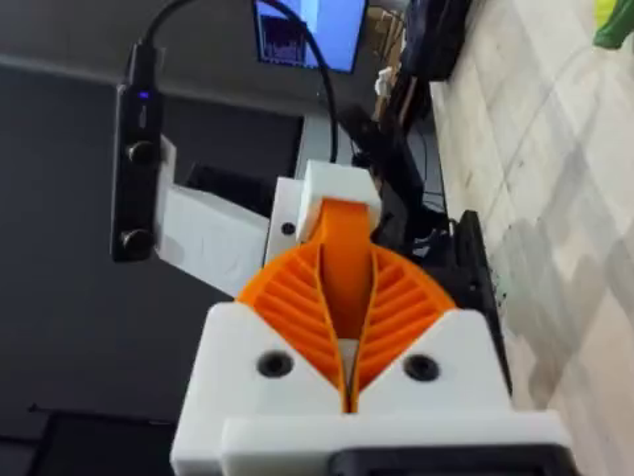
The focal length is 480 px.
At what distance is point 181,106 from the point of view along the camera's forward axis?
3536 mm

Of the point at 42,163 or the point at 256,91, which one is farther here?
the point at 256,91

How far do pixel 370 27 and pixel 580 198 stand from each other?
6.641 ft

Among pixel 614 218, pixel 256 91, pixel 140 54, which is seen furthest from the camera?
pixel 256 91

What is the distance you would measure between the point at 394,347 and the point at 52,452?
2.042m

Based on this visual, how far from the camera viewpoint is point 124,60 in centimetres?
331.3

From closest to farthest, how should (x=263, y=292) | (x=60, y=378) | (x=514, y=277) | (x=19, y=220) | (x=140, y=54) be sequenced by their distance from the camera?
(x=263, y=292), (x=140, y=54), (x=514, y=277), (x=60, y=378), (x=19, y=220)

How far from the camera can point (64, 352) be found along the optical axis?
2249 millimetres

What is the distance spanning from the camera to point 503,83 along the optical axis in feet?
1.544

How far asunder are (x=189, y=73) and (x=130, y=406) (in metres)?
2.353

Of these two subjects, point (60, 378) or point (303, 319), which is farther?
point (60, 378)

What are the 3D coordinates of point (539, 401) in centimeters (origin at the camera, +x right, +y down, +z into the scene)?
(15.1, 11.1, 32.4)

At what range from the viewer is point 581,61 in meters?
0.335

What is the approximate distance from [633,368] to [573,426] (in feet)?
0.201

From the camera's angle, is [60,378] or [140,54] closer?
[140,54]

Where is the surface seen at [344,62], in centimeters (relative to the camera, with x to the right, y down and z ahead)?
(10.7, -68.7, 187.9)

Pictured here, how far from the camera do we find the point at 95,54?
3312mm

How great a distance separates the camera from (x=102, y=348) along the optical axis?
2.280 meters

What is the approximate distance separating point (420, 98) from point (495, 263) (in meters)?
1.193

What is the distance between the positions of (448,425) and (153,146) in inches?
10.93

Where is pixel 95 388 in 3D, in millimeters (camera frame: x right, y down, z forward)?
(-968, 658, 2162)

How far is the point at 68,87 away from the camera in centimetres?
338.0

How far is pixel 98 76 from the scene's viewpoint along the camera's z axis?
135.72 inches
